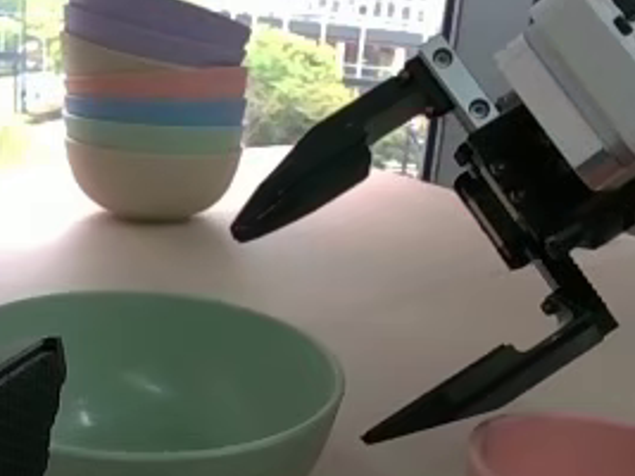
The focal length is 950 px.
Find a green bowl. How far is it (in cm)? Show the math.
Location: (131, 136)
Edge pixels: (66, 131), (239, 143)
Apparent span = √((239 - 66)² + (143 - 131)²) = 173 px
Physical span ≈ 12.2 cm
Depth = focal length × physical span / apparent span = 950 × 12.2 / 173 = 67.0 cm
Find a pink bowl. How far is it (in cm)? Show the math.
Location: (198, 82)
Edge pixels: (67, 83), (246, 83)
Apparent span = 246 - 67 = 179 px
Physical span ≈ 12.4 cm
Depth = focal length × physical span / apparent span = 950 × 12.4 / 179 = 65.8 cm
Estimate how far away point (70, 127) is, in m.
0.637
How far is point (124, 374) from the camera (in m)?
0.372
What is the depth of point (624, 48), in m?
0.242
